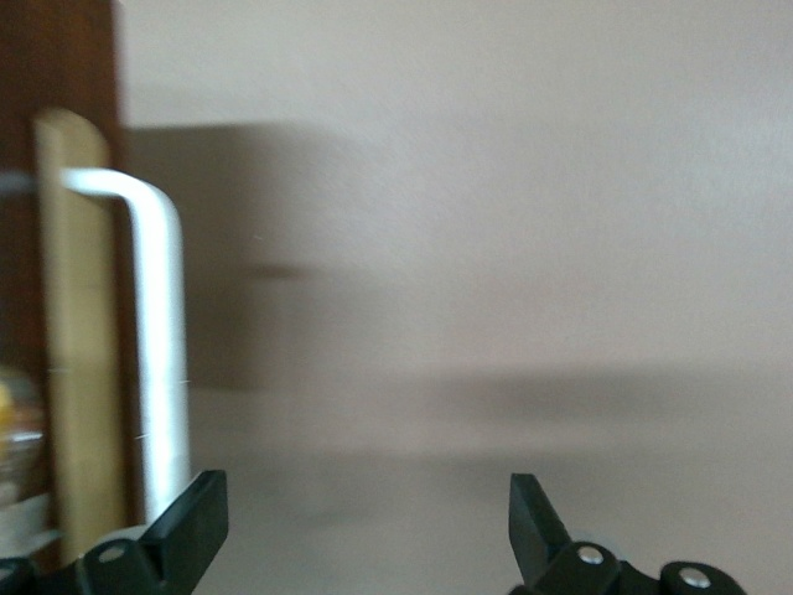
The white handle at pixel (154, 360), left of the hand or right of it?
Left.

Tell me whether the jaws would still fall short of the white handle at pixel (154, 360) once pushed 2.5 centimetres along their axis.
No.

